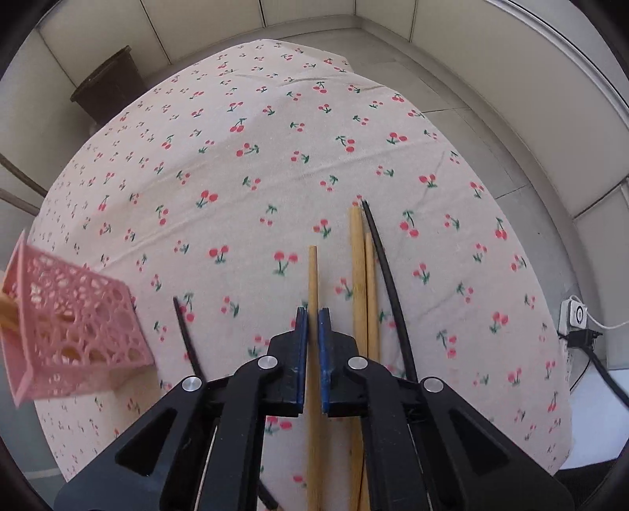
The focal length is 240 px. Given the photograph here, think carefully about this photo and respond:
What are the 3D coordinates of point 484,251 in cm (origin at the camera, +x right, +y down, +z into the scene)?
(11.6, -0.4, 13.6)

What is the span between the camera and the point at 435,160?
160mm

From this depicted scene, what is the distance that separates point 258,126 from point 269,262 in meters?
0.11

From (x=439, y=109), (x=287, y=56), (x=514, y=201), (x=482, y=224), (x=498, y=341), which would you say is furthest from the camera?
(x=439, y=109)

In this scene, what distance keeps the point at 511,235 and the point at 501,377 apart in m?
0.10

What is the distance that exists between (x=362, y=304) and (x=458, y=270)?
0.07m

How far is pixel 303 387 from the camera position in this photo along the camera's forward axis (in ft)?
0.23

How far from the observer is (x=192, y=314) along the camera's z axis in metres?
0.14

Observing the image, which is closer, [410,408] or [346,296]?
[410,408]

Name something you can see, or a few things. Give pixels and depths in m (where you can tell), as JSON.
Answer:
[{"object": "wooden chopstick", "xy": [313, 275], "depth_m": 0.135}, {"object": "black chopstick", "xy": [387, 267], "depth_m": 0.136}, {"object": "cherry-print tablecloth", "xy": [275, 157], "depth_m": 0.164}, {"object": "pink lattice basket", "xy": [75, 326]}]

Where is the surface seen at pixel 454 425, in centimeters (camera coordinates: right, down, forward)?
(4.3, 5.1, 5.1)

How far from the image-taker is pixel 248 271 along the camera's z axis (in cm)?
14.3

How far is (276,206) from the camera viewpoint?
6.08 inches

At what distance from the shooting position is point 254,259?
0.14 m

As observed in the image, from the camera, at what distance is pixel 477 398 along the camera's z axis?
0.11 metres

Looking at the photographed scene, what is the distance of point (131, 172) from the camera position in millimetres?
172

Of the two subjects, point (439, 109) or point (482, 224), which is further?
point (439, 109)

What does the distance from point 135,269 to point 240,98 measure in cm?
17.7
